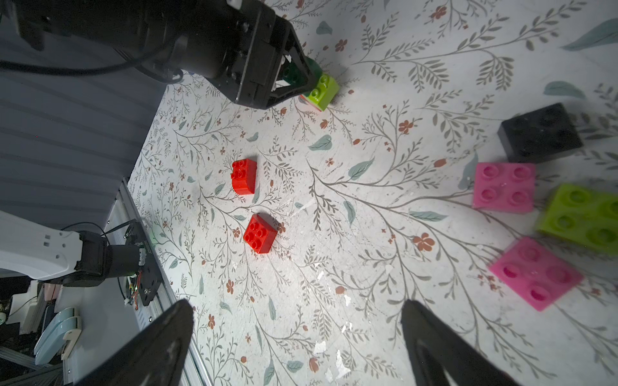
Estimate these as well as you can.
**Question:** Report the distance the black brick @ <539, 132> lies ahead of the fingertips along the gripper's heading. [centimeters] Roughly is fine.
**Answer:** Approx. 9 cm

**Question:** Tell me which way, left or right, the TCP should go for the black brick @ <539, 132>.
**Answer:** Right

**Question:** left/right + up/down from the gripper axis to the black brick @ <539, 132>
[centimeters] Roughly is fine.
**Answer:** Right: 16 cm and up: 5 cm

